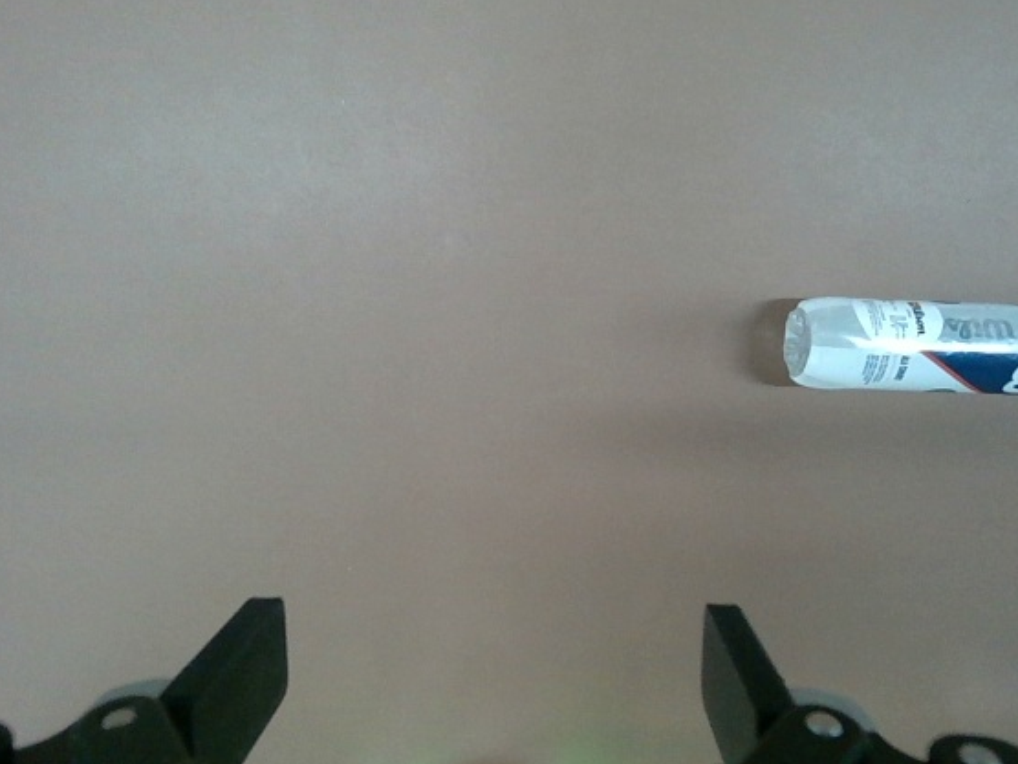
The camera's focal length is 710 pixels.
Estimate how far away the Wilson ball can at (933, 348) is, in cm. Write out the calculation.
Real size ≈ 7.0 cm
Endpoints: (932, 390), (935, 302)
Size in pixels = √((935 - 932)² + (390 - 302)²) = 88 px
Depth = focal length · real size / size in pixels = 710 · 7.0 / 88 = 56.5 cm
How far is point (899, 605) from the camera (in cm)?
67.2
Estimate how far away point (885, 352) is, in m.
0.544
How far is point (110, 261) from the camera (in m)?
0.591
